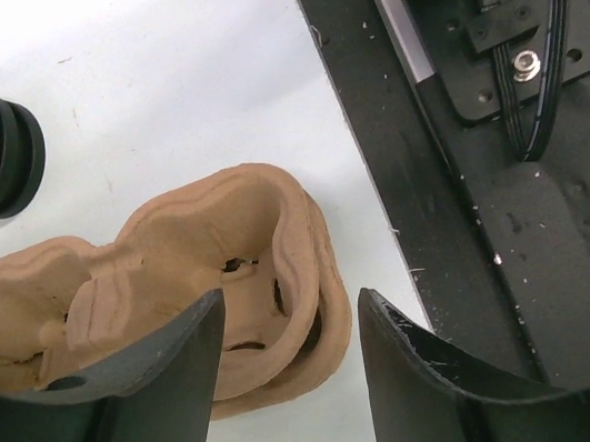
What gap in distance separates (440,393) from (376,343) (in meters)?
0.053

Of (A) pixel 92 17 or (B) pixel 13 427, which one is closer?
(B) pixel 13 427

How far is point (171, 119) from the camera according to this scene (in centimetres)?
27.9

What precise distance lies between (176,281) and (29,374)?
109 mm

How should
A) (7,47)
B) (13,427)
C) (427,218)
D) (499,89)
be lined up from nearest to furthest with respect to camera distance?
(13,427) < (499,89) < (427,218) < (7,47)

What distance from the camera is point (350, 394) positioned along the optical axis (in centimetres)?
23.3

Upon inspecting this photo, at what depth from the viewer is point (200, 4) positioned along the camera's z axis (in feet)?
0.906

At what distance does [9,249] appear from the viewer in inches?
12.77

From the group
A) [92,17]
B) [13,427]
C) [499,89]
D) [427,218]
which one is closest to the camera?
[13,427]

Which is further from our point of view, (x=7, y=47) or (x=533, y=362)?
(x=7, y=47)

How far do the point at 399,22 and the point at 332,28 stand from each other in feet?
0.138

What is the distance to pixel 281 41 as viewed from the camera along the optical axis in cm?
25.4

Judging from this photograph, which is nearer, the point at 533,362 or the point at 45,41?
the point at 533,362

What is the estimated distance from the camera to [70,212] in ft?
1.000

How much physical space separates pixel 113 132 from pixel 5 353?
15.2 centimetres

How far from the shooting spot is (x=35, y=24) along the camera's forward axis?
32.6 cm

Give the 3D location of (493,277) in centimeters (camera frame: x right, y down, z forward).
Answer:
(9.9, 2.8, 21.2)

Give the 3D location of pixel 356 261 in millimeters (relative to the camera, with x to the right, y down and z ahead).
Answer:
(33, 22, 234)

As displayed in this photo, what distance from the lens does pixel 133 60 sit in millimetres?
292

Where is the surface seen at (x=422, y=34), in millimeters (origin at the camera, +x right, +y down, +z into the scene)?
(64, -93, 216)

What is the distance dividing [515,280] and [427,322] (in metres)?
0.047

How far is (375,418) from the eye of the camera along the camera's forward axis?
12.0 cm

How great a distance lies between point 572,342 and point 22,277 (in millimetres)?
277
